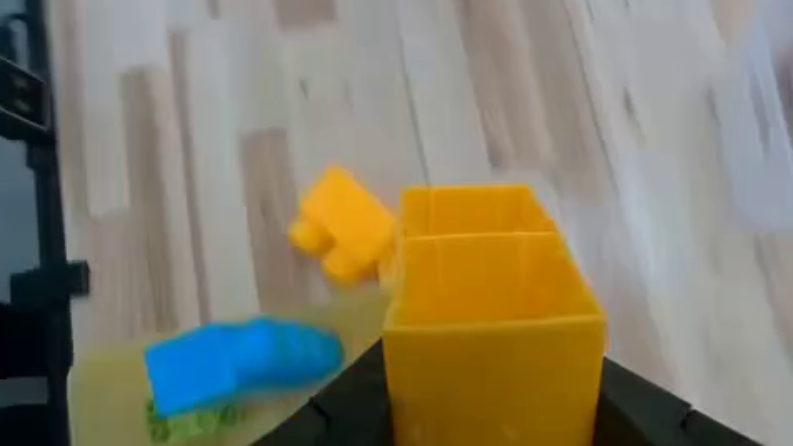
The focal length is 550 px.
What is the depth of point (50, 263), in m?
0.396
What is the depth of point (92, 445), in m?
0.313
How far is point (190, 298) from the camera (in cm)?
38.4
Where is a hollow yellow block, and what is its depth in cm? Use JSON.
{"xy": [523, 441], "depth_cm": 8.3}
